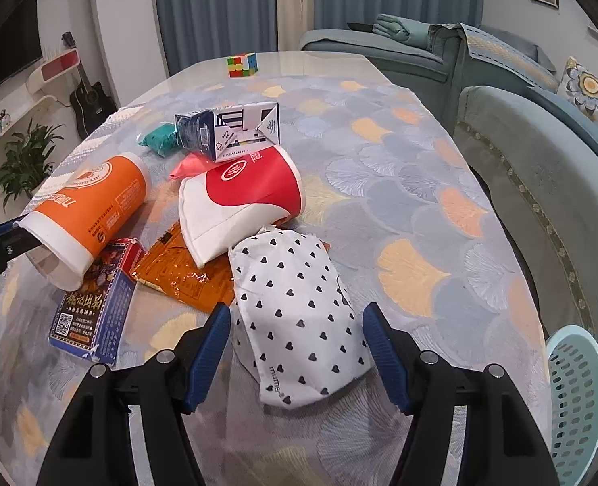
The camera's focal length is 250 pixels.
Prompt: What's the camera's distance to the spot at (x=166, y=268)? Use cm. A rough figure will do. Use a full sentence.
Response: Relative to the camera, the spot at (x=166, y=268) sits at a depth of 14 cm.

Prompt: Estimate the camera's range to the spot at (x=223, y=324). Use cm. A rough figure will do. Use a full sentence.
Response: The z-distance from the camera to the spot at (x=223, y=324) is 10 cm.

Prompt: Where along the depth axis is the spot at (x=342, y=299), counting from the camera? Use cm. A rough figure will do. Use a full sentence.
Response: The distance from the camera to the spot at (x=342, y=299) is 12 cm.

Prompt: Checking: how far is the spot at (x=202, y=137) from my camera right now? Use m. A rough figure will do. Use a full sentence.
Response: The distance from the camera to the spot at (x=202, y=137) is 0.15 m.

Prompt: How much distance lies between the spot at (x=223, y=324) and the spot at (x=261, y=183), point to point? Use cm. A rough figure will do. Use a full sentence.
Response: The spot at (x=223, y=324) and the spot at (x=261, y=183) sit about 8 cm from each other.

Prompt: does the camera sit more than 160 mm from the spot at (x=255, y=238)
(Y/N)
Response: N

